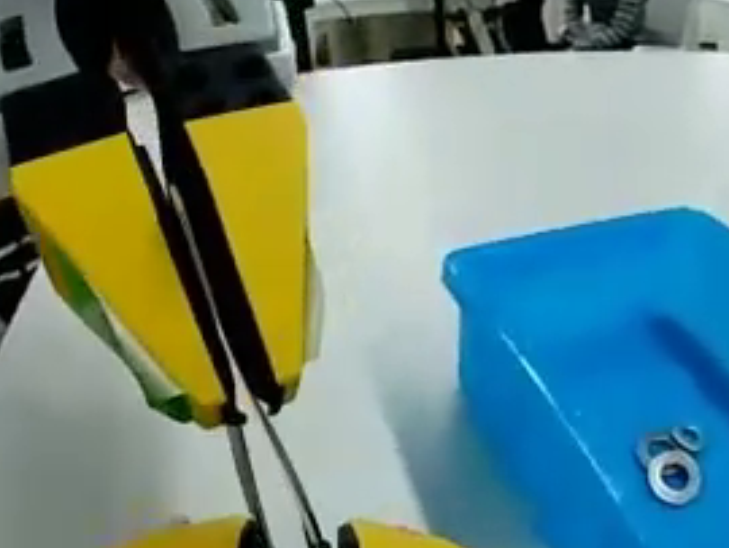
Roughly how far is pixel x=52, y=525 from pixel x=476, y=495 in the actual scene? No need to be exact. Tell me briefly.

I'd say 0.14 meters.

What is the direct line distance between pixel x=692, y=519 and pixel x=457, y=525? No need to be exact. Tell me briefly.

The distance is about 0.08 meters.

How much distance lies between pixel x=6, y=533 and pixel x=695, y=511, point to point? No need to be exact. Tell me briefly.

~0.22 meters

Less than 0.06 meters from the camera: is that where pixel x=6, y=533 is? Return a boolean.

False

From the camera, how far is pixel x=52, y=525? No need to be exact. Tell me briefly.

Approximately 0.16 meters.

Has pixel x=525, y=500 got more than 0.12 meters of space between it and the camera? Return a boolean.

True

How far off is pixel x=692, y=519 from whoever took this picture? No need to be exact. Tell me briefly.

Looks like 0.14 meters.

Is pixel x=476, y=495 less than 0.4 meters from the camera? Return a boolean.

True

